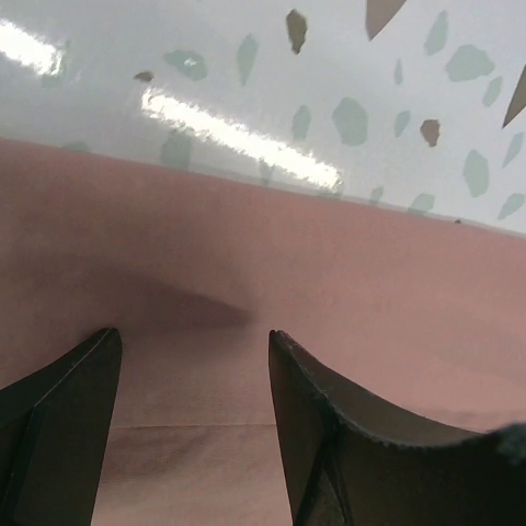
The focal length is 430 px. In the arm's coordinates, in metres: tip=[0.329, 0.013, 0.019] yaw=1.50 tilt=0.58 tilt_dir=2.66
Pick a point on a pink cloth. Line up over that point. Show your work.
Pink cloth: at (3, 249)
Spot straight below the gripper: (185, 322)
Gap right in the picture ≈ -0.057 m
Gap up in the picture ≈ 0.032 m
Picture right, in the arm's axes = (cos(yaw), sin(yaw)) = (cos(1.50), sin(1.50)) = (0.071, 0.997)
Picture up, in the arm's axes = (-sin(yaw), cos(yaw)) = (-0.997, 0.071)
Move = gap right · picture right + gap up · picture up = -0.057 · (0.071, 0.997) + 0.032 · (-0.997, 0.071) = (-0.036, -0.055) m
Goal = tip + move = (0.329, 0.013) + (-0.036, -0.055) = (0.293, -0.042) m
Length of the move = √((-0.036)² + (-0.055)²) = 0.066 m
Lined up before the move (within 0.02 m)? 0.066 ≥ 0.02, so no
